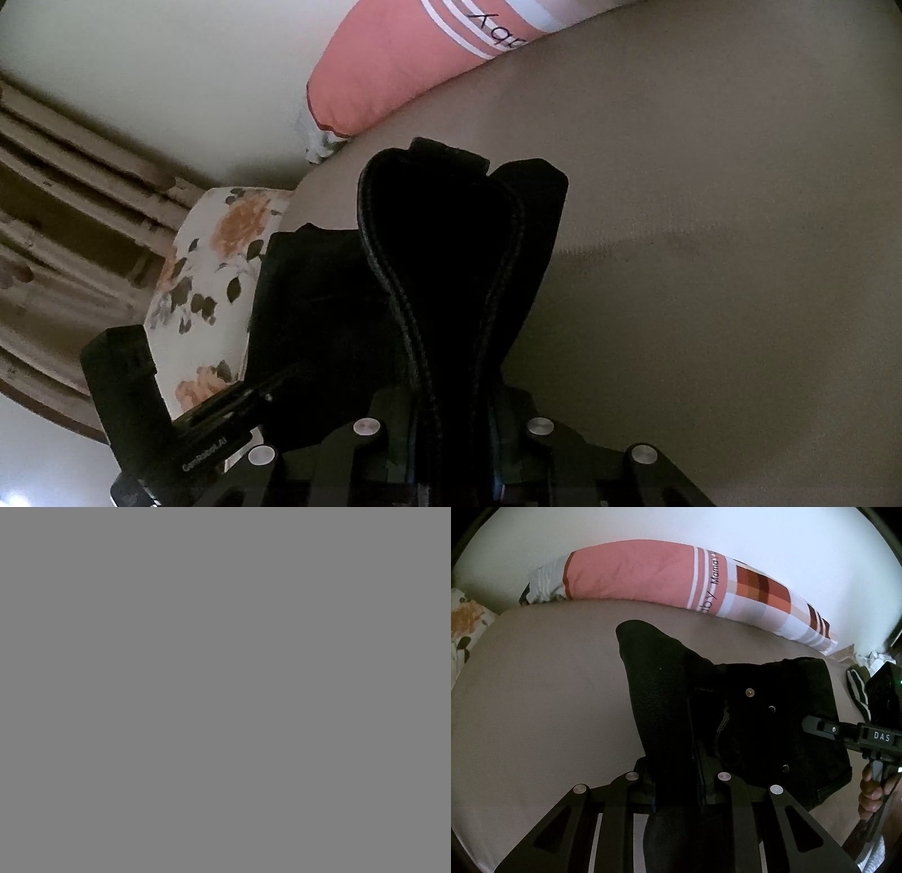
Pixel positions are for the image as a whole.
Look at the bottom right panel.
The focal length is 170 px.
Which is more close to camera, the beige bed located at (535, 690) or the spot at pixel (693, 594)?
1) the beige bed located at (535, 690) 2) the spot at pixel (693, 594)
1
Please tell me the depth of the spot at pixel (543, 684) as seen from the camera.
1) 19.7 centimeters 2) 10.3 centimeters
1
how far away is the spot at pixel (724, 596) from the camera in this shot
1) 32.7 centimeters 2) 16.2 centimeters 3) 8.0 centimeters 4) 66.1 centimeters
1
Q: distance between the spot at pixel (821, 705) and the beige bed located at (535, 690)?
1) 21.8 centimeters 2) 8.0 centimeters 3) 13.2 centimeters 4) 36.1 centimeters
4
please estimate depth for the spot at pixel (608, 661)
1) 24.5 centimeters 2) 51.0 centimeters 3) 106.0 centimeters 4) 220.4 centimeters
1
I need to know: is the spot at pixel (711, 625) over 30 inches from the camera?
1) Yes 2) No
2
